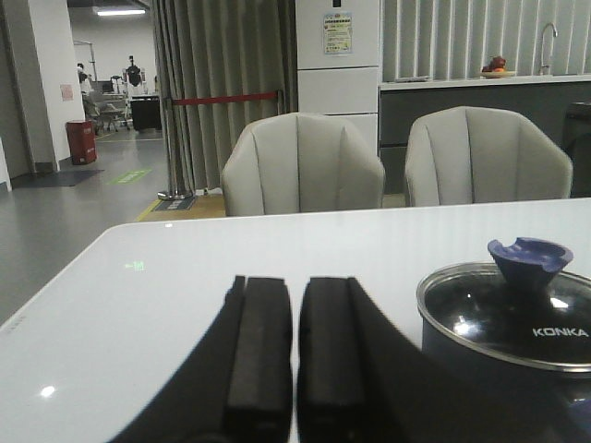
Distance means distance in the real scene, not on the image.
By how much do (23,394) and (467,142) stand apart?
1.295 metres

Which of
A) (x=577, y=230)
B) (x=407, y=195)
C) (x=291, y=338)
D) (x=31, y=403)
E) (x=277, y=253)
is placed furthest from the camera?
(x=407, y=195)

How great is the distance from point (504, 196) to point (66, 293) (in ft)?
3.952

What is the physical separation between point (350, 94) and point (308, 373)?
3175 mm

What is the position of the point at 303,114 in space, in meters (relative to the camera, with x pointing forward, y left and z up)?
(1.437, -0.022, 0.274)

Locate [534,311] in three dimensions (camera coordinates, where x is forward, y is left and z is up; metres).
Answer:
(0.340, -0.177, -0.082)

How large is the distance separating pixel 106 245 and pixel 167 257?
138 millimetres

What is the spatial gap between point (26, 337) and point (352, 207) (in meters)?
0.966

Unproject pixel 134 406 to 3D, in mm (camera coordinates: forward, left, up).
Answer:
(403, 143, -182)

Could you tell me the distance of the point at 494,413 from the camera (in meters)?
0.070

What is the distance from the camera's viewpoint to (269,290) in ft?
0.346

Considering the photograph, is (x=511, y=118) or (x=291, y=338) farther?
(x=511, y=118)

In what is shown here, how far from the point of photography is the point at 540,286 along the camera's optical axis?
0.352 metres

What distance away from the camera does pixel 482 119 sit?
139.1cm

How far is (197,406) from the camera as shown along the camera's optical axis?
69 mm

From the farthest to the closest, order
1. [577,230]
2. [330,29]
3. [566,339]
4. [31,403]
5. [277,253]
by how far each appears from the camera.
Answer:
[330,29], [577,230], [277,253], [31,403], [566,339]

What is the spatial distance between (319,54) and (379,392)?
124.74 inches

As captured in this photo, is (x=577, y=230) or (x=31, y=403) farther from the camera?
(x=577, y=230)

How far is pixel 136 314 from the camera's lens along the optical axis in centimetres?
56.0

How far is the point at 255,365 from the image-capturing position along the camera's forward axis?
0.265 ft

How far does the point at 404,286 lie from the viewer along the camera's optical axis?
0.606 meters

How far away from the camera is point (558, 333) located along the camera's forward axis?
1.037ft
